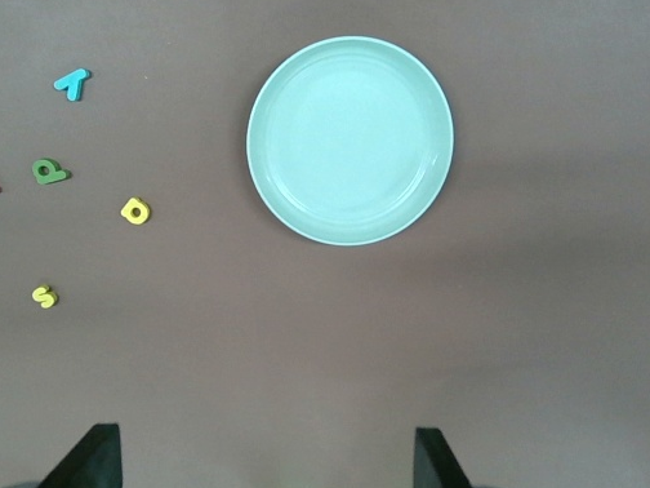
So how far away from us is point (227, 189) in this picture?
Looks like 51.8 centimeters.
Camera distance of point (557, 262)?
Its depth is about 55.4 centimeters.
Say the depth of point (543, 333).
Approximately 58.2 centimeters.
